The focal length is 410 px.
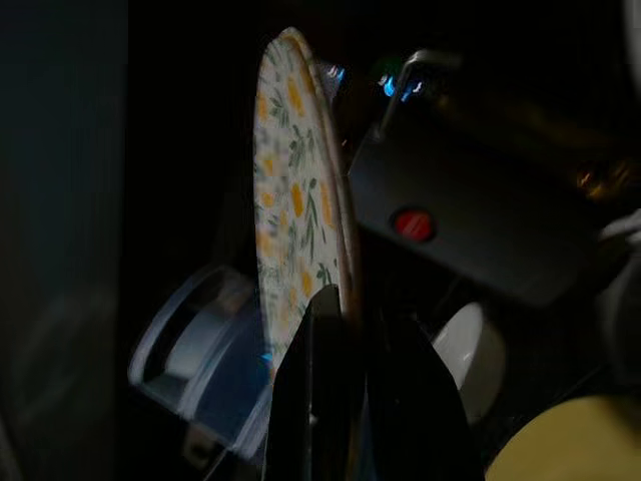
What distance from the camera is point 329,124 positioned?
0.308ft

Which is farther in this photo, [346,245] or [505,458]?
[505,458]

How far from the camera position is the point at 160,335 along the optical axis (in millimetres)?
583

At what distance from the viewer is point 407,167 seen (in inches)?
15.62

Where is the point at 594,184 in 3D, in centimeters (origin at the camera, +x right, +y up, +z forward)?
(27.9, 4.6, 40.7)

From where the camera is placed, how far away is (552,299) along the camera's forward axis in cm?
40.5

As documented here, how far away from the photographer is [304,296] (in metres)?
0.179

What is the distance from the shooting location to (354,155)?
1.324ft

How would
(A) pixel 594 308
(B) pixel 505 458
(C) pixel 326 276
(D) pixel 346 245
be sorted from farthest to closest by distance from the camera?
(A) pixel 594 308 > (B) pixel 505 458 > (C) pixel 326 276 > (D) pixel 346 245

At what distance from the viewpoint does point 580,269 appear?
389 mm

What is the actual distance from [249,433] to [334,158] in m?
0.517

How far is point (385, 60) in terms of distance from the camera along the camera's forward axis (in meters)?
0.457

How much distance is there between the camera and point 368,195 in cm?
40.6

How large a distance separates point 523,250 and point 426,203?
10.5 cm

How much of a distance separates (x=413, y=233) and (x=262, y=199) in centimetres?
20.4

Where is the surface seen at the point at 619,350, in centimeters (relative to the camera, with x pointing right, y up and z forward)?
(25.0, -10.1, 33.3)

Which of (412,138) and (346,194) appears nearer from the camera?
(346,194)

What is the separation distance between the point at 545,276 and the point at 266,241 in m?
0.293

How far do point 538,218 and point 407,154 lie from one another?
14.3 centimetres

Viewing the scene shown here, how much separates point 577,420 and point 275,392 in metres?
0.264

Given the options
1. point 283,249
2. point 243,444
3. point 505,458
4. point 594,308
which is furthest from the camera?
point 243,444

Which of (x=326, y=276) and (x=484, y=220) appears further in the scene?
(x=484, y=220)

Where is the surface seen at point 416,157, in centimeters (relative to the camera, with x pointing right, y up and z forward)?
(9.5, 7.3, 40.1)
